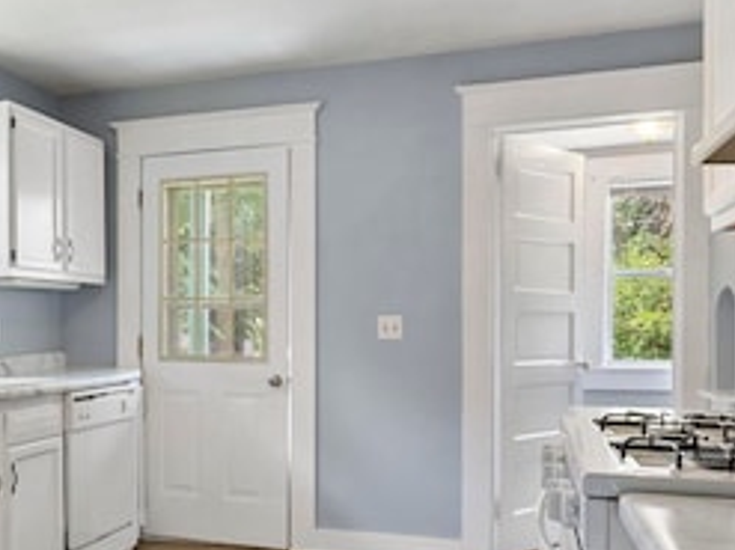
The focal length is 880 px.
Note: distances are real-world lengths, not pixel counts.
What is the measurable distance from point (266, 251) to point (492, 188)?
1100mm

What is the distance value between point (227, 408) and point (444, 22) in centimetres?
206

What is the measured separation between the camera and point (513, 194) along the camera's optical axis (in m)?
4.31

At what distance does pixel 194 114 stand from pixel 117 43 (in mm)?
720

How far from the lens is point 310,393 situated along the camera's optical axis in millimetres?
4312

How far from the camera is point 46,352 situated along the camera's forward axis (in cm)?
433

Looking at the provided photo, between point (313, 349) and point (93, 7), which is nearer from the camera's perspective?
point (93, 7)

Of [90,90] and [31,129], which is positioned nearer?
[31,129]

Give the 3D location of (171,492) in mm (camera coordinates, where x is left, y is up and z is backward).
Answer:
(1016, -1117, -4394)

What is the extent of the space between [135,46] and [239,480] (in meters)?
2.14

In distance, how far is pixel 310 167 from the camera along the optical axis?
4361 millimetres

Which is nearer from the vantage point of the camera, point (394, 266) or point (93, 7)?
point (93, 7)

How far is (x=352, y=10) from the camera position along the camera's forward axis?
3.64m

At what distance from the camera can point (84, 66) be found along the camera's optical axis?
413cm

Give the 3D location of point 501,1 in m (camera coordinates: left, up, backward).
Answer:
(-0.48, 1.06, -3.66)

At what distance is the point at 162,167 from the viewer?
451cm

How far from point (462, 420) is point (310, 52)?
1.83 meters

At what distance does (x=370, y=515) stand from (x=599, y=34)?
2379mm

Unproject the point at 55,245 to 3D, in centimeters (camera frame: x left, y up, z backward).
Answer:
(146, 14, -394)

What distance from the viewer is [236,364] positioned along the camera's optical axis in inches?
173

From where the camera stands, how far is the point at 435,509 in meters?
4.18
